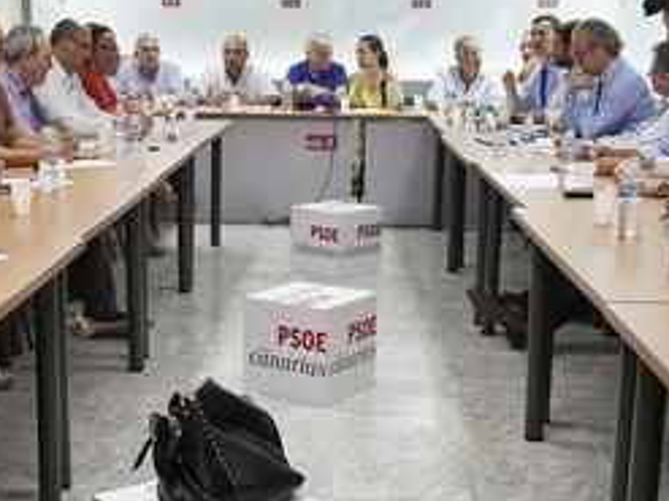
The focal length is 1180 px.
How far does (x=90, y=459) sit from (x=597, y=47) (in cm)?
386

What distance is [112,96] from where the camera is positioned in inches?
309

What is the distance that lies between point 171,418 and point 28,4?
319 inches

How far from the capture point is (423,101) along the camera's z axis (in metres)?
9.39

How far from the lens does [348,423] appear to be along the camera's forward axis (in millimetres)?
3886

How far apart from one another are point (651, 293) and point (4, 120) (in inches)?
141

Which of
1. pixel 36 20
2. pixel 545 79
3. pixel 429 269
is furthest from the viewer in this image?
pixel 36 20

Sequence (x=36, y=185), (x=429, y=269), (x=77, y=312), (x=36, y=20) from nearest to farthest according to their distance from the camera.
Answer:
(x=36, y=185), (x=77, y=312), (x=429, y=269), (x=36, y=20)

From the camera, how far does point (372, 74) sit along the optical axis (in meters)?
8.90

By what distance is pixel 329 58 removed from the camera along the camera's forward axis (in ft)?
29.7

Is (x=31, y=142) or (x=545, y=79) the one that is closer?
(x=31, y=142)

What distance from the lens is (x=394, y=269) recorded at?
6499 millimetres

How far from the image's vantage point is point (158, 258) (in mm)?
6778

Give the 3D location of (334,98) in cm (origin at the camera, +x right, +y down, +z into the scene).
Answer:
(-1, -105, 841)

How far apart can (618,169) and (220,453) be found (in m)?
3.10

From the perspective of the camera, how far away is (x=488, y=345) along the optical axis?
4940mm

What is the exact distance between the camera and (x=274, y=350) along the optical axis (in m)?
4.15

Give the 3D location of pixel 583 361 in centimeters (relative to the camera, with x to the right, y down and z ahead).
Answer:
(99, 45, 475)

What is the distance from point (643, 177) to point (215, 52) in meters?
7.08

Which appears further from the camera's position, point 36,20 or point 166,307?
point 36,20

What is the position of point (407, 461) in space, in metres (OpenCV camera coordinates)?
(0.22, 0.64, 3.56)

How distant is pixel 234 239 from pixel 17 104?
6.36ft
